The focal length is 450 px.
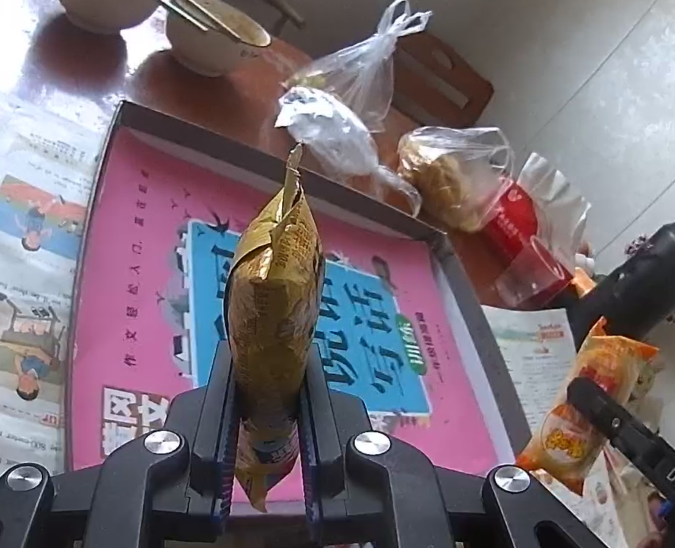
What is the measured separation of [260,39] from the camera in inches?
16.79

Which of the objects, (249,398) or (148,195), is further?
(148,195)

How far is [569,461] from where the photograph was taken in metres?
0.234

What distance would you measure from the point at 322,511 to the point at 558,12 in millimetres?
1527

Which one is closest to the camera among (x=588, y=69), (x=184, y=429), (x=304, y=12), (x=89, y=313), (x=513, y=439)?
(x=184, y=429)

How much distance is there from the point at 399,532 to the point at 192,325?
176mm

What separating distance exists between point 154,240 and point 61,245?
0.051 m

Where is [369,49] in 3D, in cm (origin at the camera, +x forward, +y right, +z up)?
(49.2, 4.4, 26.5)

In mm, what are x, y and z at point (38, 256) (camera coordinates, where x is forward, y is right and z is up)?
(185, -144, 6)

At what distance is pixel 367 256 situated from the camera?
361 mm

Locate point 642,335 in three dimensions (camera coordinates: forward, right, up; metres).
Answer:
(0.505, 0.413, -0.089)

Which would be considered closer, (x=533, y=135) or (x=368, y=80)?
(x=368, y=80)

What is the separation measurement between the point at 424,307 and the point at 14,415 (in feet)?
0.998

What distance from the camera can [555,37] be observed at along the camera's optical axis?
113.5 cm

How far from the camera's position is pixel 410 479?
7.2 cm

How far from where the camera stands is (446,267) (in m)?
0.407

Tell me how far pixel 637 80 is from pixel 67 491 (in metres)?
1.314

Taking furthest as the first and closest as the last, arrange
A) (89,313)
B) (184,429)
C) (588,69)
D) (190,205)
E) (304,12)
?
(304,12), (588,69), (190,205), (89,313), (184,429)

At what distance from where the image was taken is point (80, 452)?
0.462ft

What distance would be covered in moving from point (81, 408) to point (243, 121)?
32.5 cm

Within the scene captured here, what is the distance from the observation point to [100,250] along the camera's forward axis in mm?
199

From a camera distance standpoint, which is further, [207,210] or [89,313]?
[207,210]

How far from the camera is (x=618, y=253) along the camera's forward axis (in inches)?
36.69
